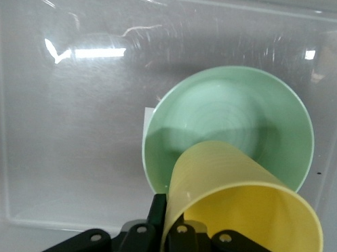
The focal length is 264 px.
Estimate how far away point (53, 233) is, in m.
0.239
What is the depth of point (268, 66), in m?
0.214
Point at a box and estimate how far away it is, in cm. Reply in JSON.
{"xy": [67, 131], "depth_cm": 22.1}
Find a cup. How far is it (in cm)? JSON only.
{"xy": [237, 205], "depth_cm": 19.1}
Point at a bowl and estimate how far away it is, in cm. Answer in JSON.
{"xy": [230, 114], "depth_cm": 22.3}
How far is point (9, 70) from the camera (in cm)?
20.6
